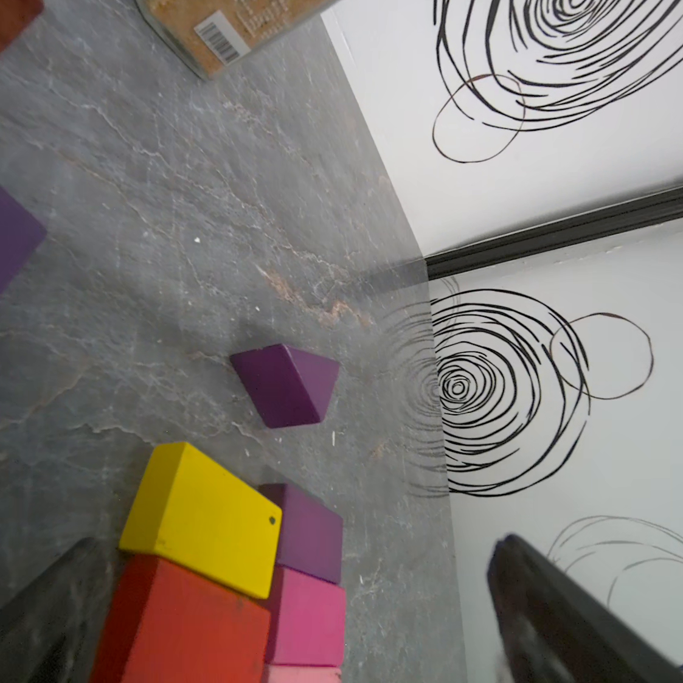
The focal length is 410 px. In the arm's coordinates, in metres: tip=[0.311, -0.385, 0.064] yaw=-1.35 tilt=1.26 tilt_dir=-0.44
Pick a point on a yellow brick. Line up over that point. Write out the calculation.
Yellow brick: pixel (201, 519)
Where the gripper would land: (159, 544)
Offset right in the image ≈ 0.015 m
Offset up in the image ≈ 0.005 m
Image right, in the arm's axes = (cos(yaw), sin(yaw)) = (cos(-1.35), sin(-1.35)) = (0.219, -0.976)
Image up, in the arm's axes = (-sin(yaw), cos(yaw)) = (0.976, 0.219)
Move = offset right × image right + offset up × image up = 0.015 × (0.219, -0.976) + 0.005 × (0.976, 0.219) = (0.008, -0.014) m
Target = tip + move = (0.311, -0.385) + (0.008, -0.014) = (0.319, -0.399) m
Length of the move = √(0.008² + (-0.014)²) = 0.016 m
Lined up before moving (within 0.02 m)? 0.016 < 0.02, so yes
